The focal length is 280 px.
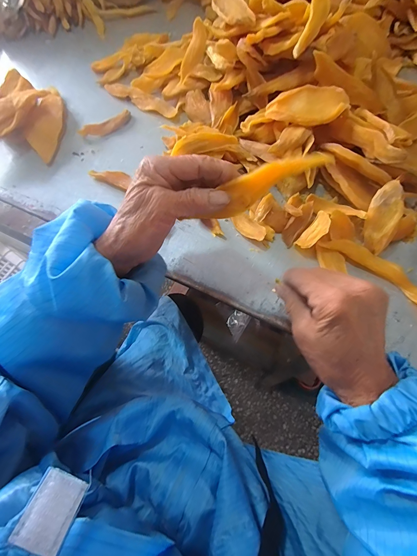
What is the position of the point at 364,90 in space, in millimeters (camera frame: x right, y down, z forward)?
(218, -262, 389)

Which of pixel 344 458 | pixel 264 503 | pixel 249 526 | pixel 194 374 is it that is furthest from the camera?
pixel 194 374

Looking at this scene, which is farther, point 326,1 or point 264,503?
point 326,1

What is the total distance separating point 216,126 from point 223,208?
247mm

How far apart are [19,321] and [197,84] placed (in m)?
0.460

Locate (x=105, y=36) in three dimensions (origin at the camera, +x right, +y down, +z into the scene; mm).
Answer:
(-222, -517, 599)

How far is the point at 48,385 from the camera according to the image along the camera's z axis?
27.9 cm

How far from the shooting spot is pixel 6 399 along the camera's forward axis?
227 millimetres

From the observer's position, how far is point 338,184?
0.357 metres

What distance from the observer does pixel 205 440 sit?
1.049 ft

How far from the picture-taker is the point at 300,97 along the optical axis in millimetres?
382

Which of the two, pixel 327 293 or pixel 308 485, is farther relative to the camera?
pixel 308 485

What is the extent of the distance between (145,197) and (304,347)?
0.174 metres

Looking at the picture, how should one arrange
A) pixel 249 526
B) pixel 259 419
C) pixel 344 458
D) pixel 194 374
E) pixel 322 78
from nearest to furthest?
1. pixel 344 458
2. pixel 249 526
3. pixel 322 78
4. pixel 194 374
5. pixel 259 419

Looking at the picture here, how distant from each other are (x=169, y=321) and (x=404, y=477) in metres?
0.438

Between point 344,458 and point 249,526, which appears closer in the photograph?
point 344,458

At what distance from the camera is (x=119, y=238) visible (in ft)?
0.746

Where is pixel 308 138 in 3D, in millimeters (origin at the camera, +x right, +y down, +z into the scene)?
(136, -189, 378)

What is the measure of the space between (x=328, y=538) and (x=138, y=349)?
380 millimetres

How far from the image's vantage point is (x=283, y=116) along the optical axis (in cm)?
38.9

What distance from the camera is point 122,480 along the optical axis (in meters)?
0.319

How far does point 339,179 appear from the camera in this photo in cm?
35.6

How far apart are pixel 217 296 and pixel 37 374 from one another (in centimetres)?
19.7
